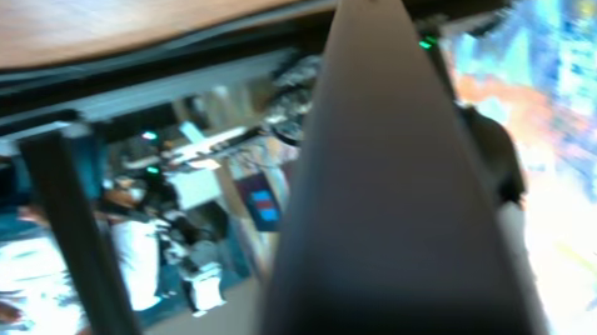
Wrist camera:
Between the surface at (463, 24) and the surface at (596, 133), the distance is 60.8 cm.
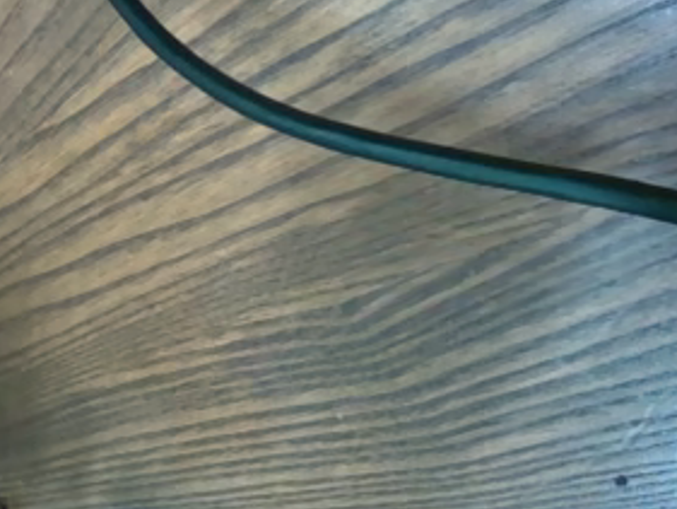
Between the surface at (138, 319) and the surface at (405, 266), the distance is 8.0 cm.
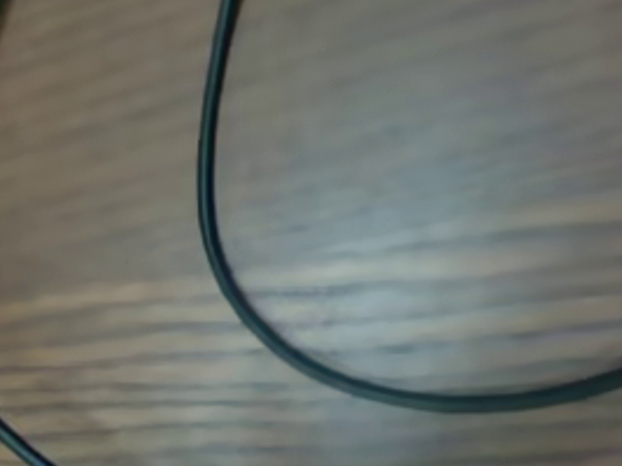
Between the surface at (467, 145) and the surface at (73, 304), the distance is 13.1 cm.
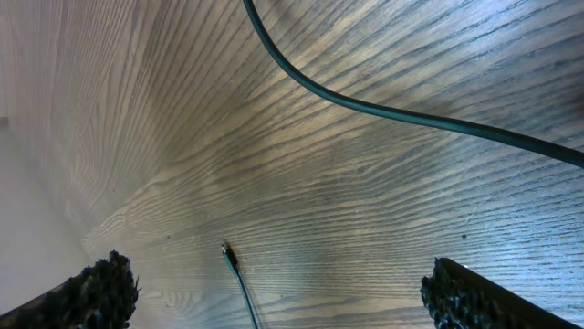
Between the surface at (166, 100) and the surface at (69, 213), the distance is 71.8 cm.
